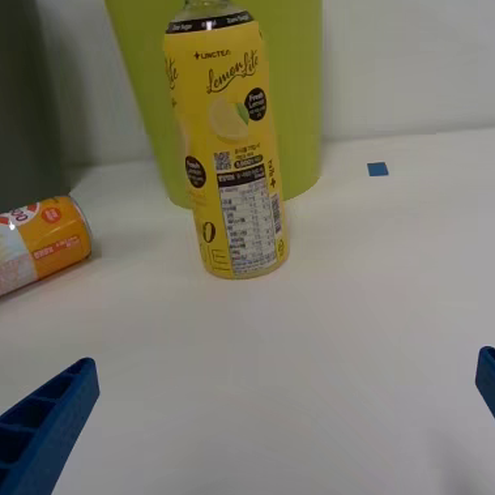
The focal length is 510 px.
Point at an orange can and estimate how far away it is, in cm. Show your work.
Position in the image: (28, 247)
Opposite edges: (9, 212), (38, 279)
Span in the image = √((38 − 9)² + (279 − 212)²) = 73 px
Real span ≈ 5.2 cm
Depth = focal length × real span ÷ span in the image = 510 × 5.2 ÷ 73 = 36.3 cm
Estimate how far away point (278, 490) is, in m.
0.20
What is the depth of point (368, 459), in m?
0.21
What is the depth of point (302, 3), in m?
0.41
